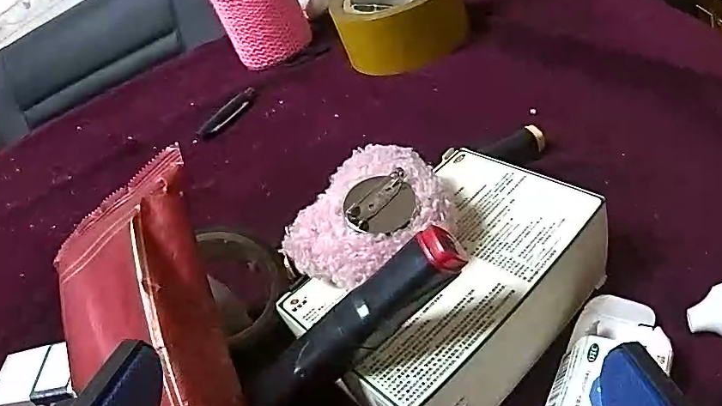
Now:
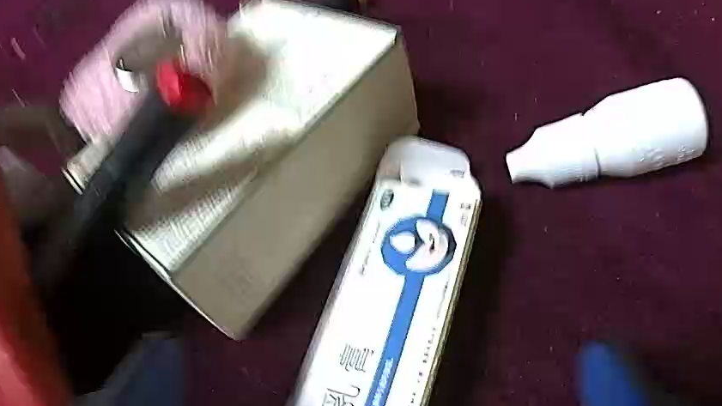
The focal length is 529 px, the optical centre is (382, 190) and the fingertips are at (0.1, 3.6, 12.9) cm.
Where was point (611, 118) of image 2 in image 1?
out of view
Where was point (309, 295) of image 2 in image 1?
out of view
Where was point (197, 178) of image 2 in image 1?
[429, 328]
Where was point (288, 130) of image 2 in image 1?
[515, 287]
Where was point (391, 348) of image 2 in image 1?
out of view
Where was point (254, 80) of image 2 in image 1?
[473, 234]
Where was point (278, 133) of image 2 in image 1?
[506, 290]
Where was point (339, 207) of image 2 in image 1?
[540, 353]
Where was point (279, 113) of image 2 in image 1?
[503, 269]
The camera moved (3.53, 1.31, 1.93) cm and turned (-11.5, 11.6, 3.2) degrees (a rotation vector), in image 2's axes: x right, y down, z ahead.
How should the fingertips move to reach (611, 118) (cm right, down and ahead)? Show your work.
Match in image 1: out of view, so can't triangulate
Depth ~ 15.3 cm
Right of the camera ~ 7.2 cm
Down from the camera ~ -2.3 cm
From the fingertips = (right, down, depth) - fingertips = (7.2, -2.3, 15.3) - (0.1, 3.6, 12.9) = (7.1, -5.9, 2.4) cm
Between the fingers? no
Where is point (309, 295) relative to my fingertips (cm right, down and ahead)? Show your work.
Match in image 1: out of view, so can't triangulate
Depth ~ 16.1 cm
Right of the camera = (x - centre x) * depth / focal length = (309 - 382) * 16.1 / 529 = -2.2 cm
Down from the camera = (y - centre y) * depth / focal length = (295 - 190) * 16.1 / 529 = 3.2 cm
From the fingertips = (right, down, depth) - fingertips = (-2.2, 3.2, 16.1) - (0.1, 3.6, 12.9) = (-2.3, -0.4, 3.2) cm
Between the fingers? no
